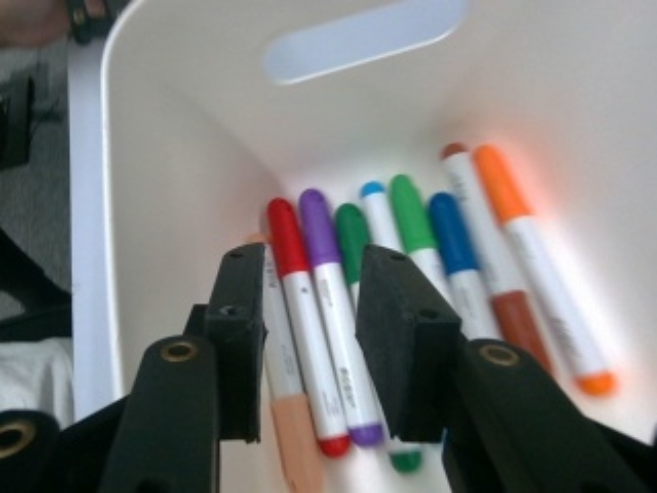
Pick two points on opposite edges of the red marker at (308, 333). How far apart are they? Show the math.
True size ≈ 13.1 cm
Edge pixels: (277, 200), (337, 456)
Size in pixels = sqrt((337 - 277)^2 + (456 - 200)^2) = 263 px
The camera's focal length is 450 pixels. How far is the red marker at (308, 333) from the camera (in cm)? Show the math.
Distance = focal length * true size / size in pixels = 450 * 13.1 / 263 = 22.4 cm
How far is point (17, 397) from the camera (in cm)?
33.3
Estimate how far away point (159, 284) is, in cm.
12.7
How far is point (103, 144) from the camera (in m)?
0.119
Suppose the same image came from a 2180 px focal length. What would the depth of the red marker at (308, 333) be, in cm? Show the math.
Distance = focal length * true size / size in pixels = 2180 * 13.1 / 263 = 108.6 cm
